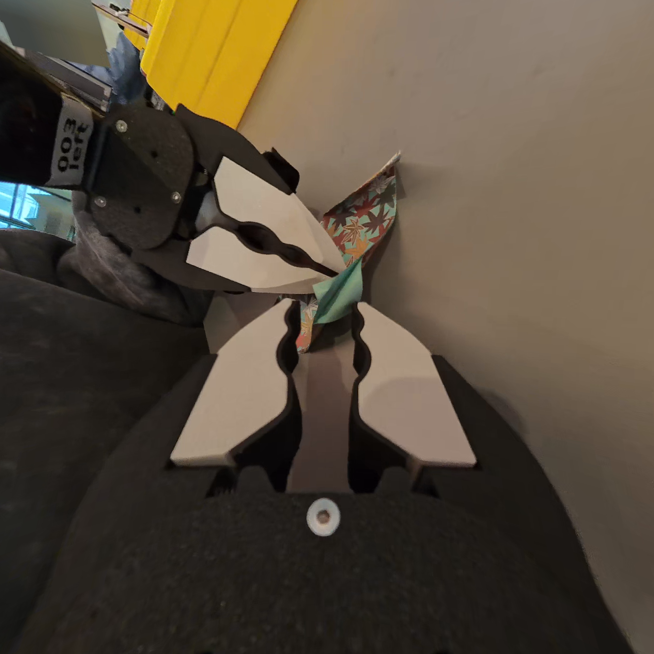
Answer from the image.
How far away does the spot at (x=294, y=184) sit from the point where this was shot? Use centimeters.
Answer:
18.4
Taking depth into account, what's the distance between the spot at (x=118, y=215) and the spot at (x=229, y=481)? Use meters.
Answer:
0.162
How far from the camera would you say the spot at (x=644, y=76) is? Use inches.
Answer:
3.8
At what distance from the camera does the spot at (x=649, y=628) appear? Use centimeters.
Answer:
7.2
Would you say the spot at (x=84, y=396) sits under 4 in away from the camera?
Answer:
No
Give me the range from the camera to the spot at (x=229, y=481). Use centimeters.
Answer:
6.3
